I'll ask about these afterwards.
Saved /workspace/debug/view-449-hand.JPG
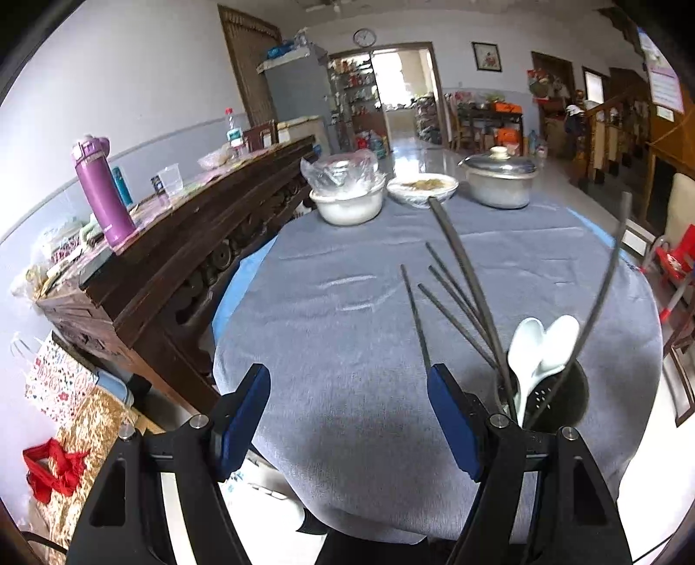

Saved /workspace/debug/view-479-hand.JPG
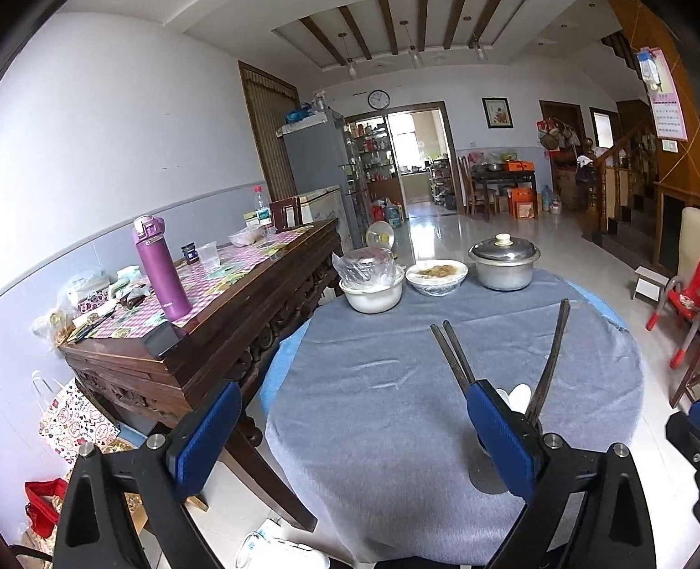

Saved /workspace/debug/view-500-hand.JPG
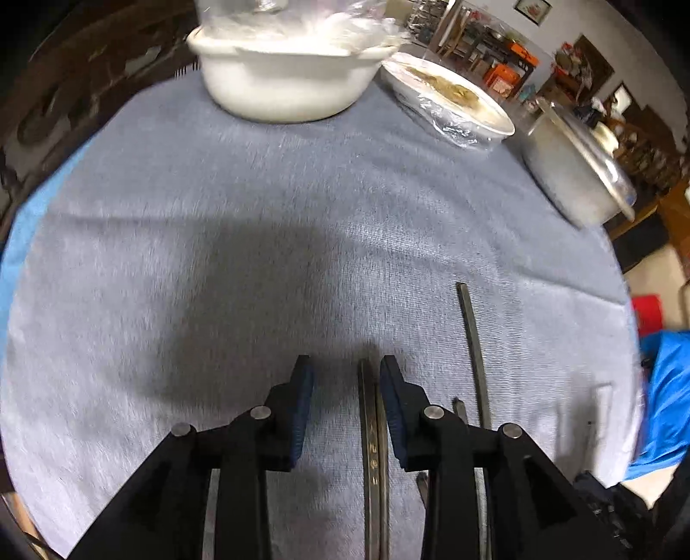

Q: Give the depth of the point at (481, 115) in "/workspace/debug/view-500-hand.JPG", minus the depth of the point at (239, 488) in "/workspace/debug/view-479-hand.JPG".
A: -621 mm
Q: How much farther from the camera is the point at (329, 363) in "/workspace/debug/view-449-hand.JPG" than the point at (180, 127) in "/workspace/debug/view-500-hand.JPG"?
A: 159 mm
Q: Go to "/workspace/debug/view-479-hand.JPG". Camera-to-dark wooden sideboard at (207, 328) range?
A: 463 mm
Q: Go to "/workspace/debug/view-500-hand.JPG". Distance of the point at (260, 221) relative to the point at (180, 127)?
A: 145 mm
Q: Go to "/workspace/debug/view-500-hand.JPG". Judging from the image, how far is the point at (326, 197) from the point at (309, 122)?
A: 96 mm
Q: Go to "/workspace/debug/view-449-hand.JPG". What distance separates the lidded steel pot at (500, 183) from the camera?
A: 506 mm
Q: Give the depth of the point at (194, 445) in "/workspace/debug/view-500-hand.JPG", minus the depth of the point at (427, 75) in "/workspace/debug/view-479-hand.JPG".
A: -3612 mm
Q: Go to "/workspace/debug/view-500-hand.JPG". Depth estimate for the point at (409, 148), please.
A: 215 mm
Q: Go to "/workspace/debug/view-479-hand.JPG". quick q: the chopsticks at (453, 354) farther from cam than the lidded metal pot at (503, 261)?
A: no
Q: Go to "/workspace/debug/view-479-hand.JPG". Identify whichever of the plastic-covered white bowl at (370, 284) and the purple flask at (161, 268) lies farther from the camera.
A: the plastic-covered white bowl
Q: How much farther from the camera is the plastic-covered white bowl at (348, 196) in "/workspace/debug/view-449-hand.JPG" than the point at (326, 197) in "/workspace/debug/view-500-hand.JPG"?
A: 380 mm
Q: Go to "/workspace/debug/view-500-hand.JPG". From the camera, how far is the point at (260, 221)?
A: 153 mm
